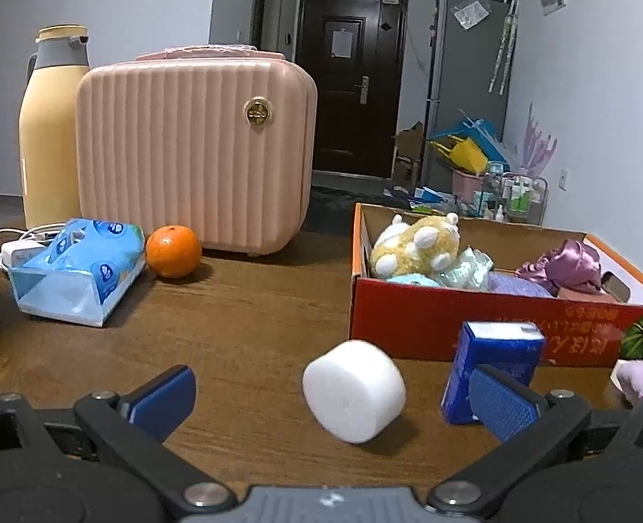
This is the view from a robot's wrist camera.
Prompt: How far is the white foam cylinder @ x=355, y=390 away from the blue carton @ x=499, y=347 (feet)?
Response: That's roughly 0.3ft.

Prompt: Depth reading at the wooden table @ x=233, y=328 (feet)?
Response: It's roughly 1.2ft from the lens.

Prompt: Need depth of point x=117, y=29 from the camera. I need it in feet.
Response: It's about 7.9ft away.

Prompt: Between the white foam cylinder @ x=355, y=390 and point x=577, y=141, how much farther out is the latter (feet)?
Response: 4.3ft, approximately.

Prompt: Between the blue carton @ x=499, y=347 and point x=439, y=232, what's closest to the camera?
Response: Going with the blue carton @ x=499, y=347.

